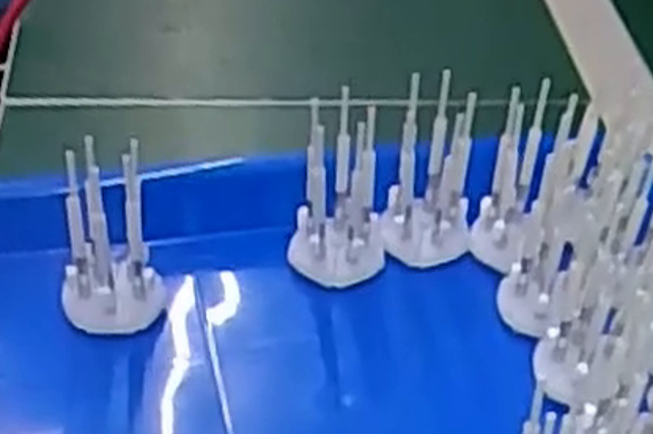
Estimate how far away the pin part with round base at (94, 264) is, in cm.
44.2
